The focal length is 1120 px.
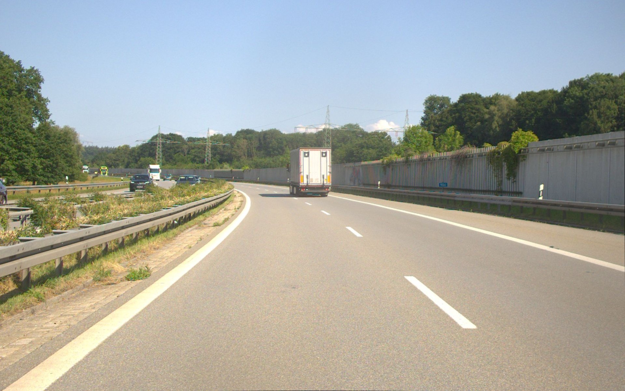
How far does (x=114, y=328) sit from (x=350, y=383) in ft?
12.4

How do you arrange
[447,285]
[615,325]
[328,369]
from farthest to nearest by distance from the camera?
[447,285], [615,325], [328,369]

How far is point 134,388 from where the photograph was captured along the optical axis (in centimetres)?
813

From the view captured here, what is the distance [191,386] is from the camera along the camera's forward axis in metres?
8.10

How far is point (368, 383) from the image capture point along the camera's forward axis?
8.25 metres

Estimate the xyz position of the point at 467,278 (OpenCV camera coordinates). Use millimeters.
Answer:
(2385, 1303, 16914)

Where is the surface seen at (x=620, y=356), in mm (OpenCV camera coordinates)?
(2657, 1404, 9541)

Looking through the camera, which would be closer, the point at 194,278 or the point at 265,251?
the point at 194,278

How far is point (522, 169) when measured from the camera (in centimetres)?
5173

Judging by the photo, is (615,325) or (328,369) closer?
(328,369)

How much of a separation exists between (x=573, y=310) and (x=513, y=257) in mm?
8199

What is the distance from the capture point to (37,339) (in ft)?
35.0

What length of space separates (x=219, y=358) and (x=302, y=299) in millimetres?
4578

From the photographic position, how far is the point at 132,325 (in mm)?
11557

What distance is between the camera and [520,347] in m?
9.96

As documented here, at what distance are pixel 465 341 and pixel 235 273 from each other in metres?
7.71

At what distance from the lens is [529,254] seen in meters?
22.1

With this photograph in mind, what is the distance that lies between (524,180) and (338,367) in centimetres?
4404

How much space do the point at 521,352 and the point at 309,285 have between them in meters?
6.17

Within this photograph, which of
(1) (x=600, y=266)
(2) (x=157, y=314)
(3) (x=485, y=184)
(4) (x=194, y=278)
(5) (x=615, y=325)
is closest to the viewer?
(5) (x=615, y=325)

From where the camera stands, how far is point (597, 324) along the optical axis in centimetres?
1158

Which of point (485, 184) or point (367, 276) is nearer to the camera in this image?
point (367, 276)

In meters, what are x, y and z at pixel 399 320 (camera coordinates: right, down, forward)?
(0.94, 1.36, 11.80)
